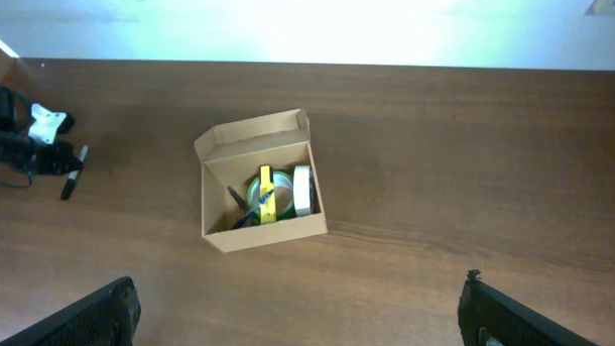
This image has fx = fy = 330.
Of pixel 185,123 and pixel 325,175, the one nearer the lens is pixel 325,175.
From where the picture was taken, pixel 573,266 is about 51.6 cm away.
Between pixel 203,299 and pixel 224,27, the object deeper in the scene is pixel 224,27.
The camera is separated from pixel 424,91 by 71.3 cm.
